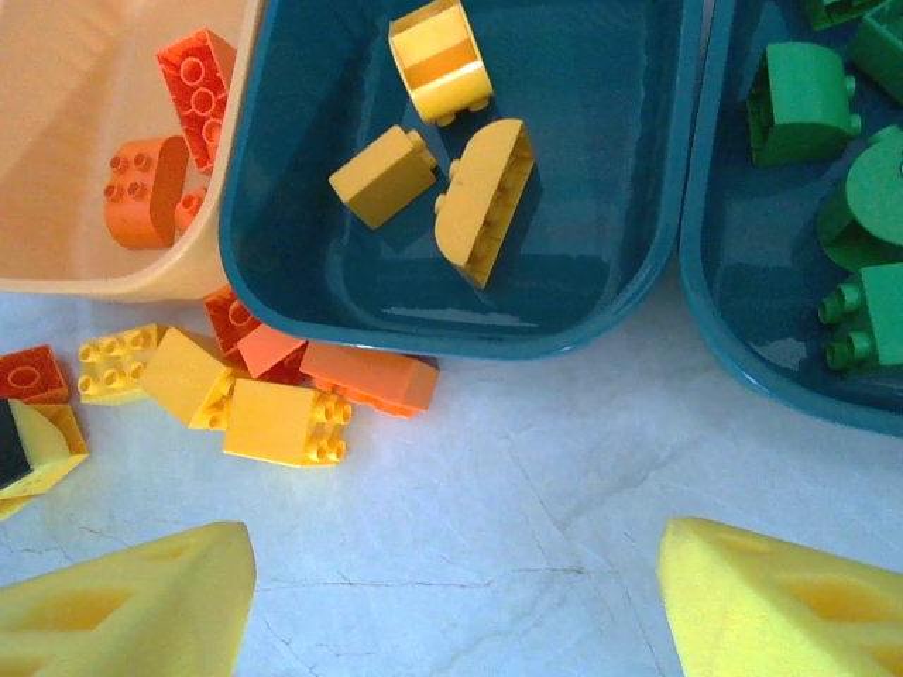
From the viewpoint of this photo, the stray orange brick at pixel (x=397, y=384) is 21 centimetres away.
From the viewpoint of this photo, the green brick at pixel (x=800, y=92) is 19 centimetres away.
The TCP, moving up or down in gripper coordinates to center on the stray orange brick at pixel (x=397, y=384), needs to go 4 centimetres down.
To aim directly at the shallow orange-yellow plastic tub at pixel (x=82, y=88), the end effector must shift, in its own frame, up.
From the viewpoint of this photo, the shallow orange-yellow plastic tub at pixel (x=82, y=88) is 32 centimetres away.
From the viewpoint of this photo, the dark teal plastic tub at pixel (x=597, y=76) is 25 centimetres away.
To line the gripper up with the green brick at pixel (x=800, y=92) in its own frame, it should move 12 centimetres to the right and 7 centimetres up.
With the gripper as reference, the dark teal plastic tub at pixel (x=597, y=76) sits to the right.
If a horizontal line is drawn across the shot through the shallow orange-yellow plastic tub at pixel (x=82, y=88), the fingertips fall below it.
